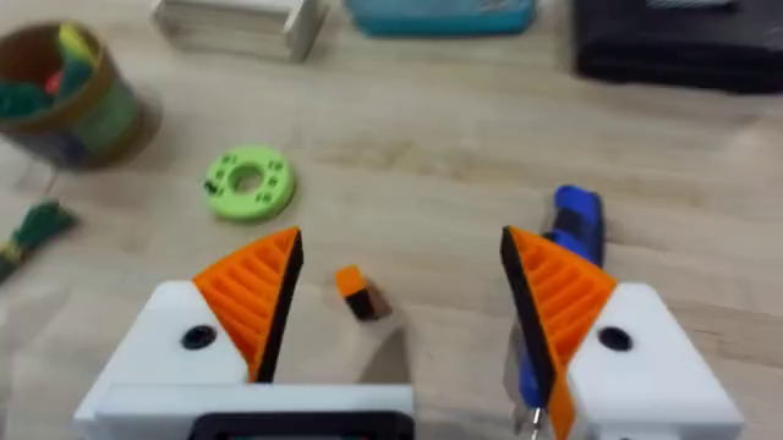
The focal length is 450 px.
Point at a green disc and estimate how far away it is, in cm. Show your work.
Pixel: (251, 179)
Edge pixels: (204, 182), (295, 182)
Size in the image = 295 - 204 = 91 px
Real size ≈ 9.0 cm
Distance from the camera = focal length · real size / size in the image = 450 · 9.0 / 91 = 44.5 cm
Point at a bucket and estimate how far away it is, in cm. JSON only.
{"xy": [80, 133], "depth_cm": 43.9}
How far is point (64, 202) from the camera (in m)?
0.475
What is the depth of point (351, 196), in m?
0.464
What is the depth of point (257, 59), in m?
0.561
